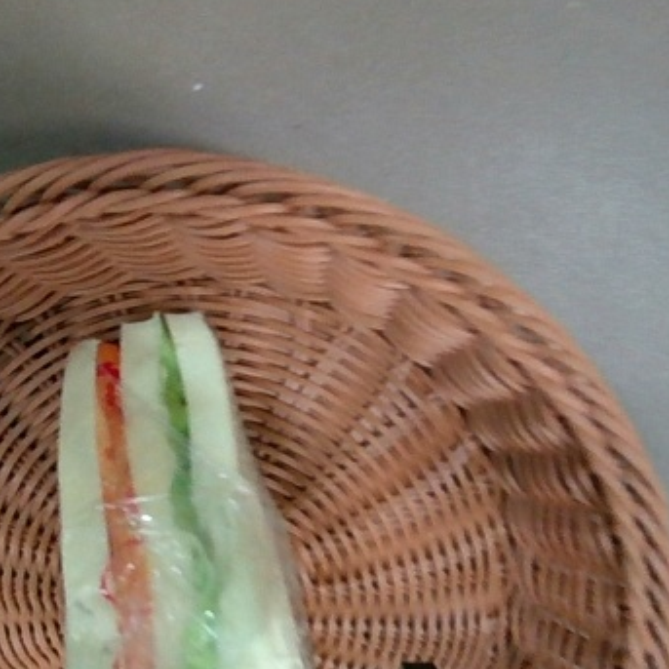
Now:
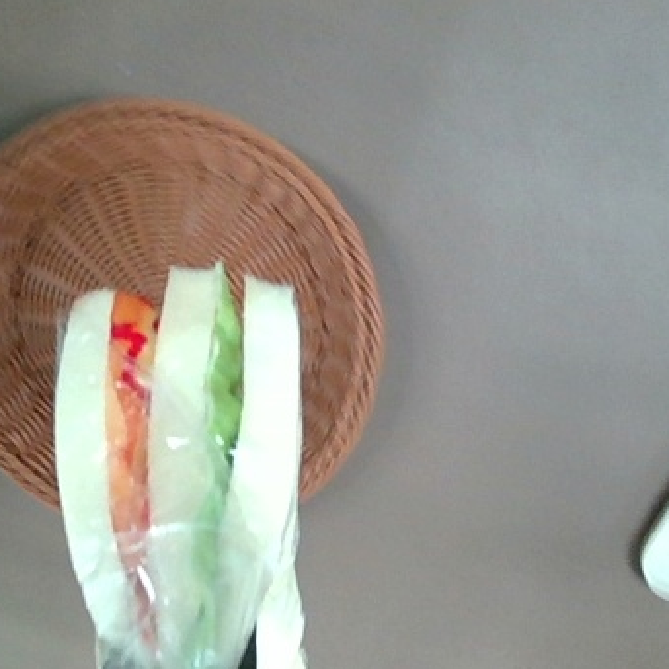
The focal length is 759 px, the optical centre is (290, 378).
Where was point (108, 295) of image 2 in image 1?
moved
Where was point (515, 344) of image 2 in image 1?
out of view
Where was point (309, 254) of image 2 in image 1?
[513, 508]
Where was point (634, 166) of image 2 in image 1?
out of view
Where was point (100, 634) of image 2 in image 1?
moved
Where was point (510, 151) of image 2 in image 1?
out of view
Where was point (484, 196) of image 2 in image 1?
out of view
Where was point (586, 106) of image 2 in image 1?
out of view
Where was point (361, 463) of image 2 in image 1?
out of view
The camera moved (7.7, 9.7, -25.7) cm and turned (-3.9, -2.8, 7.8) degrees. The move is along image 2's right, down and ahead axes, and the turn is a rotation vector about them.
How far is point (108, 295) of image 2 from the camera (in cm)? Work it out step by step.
Same point in image 1: it moved, so can't triangulate
Depth by eye ≈ 16.7 cm
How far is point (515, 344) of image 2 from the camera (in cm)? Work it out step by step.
Same point in image 1: out of view, so can't triangulate
Depth by eye ≈ 53.6 cm
